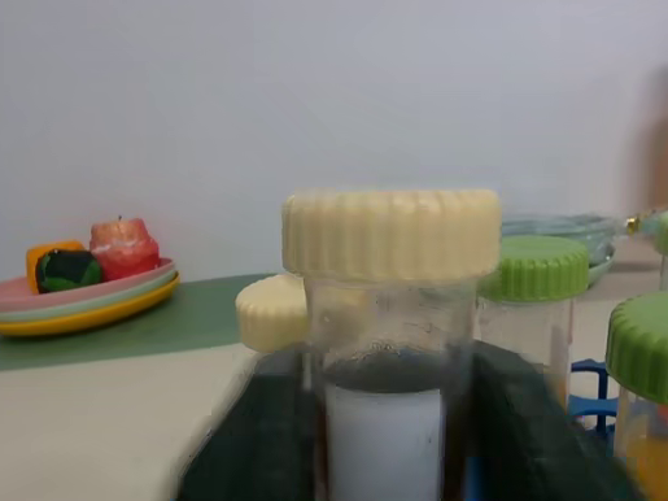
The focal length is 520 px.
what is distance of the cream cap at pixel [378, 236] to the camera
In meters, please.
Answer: I'd say 0.072m.
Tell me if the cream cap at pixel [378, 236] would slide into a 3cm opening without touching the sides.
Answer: yes
